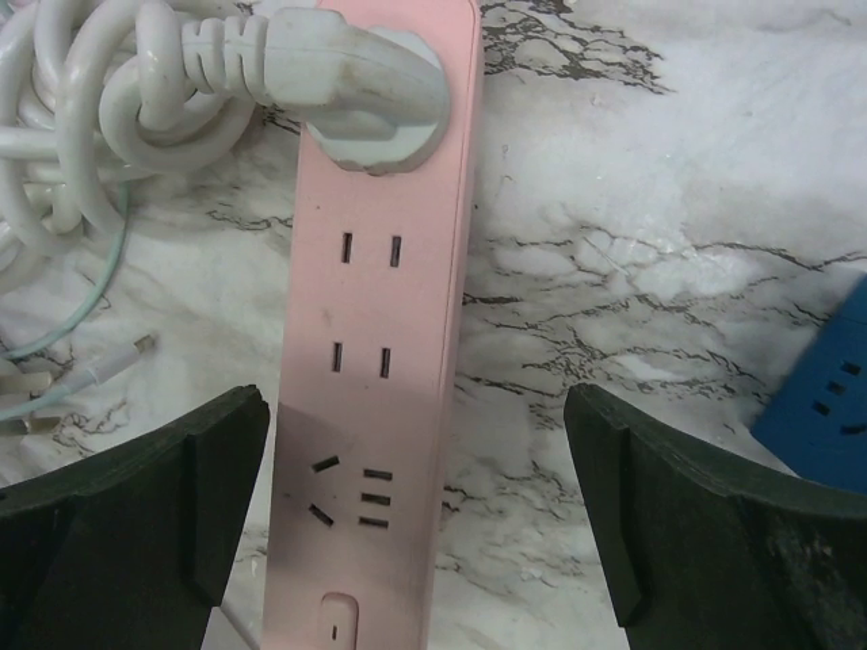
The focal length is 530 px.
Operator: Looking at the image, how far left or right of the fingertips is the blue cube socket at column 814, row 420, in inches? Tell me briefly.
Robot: Roughly 4.2 in to the right.
